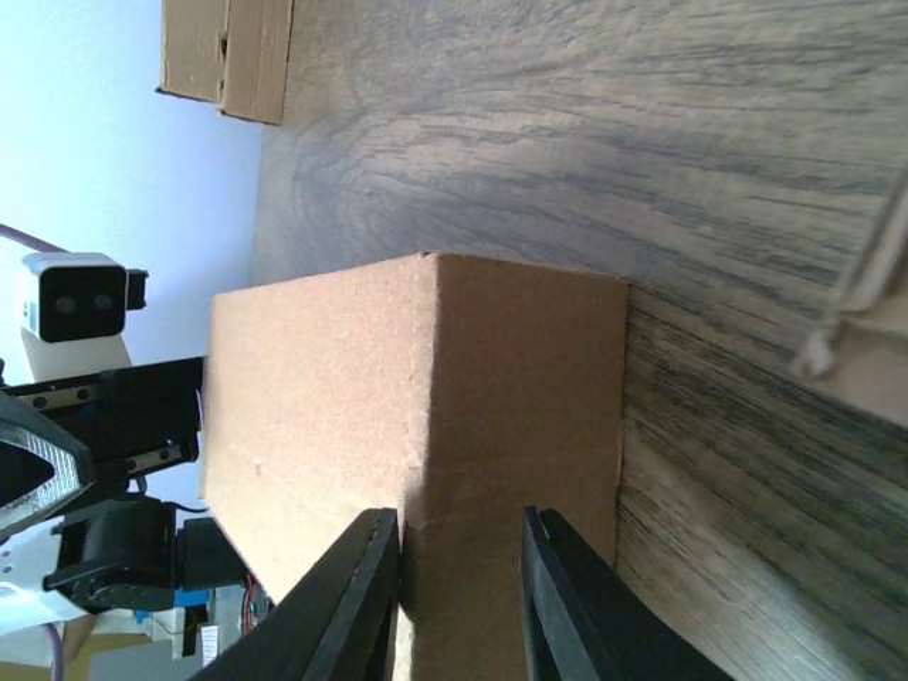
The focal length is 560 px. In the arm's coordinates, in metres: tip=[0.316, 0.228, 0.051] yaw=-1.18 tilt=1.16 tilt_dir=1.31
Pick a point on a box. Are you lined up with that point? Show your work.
Box: pixel (443, 389)
Spot straight below the gripper: (460, 540)
Gap right in the image ≈ 0.006 m (measured in the arm's xy plane; from this camera angle, the point appears left of the landing spot)
Gap up in the image ≈ 0.025 m
Image right, in the arm's axes = (cos(yaw), sin(yaw)) = (cos(-1.18), sin(-1.18)) = (0.381, -0.925)
Image up, in the arm's axes = (-sin(yaw), cos(yaw)) = (0.925, 0.381)
Move = gap right × image right + gap up × image up = 0.006 × (0.381, -0.925) + 0.025 × (0.925, 0.381) = (0.025, 0.004) m
Target = tip + move = (0.316, 0.228) + (0.025, 0.004) = (0.341, 0.232) m
Distance to move = √(0.025² + 0.004²) = 0.025 m
Lined up (within 0.02 m)? 0.025 ≥ 0.02, so no
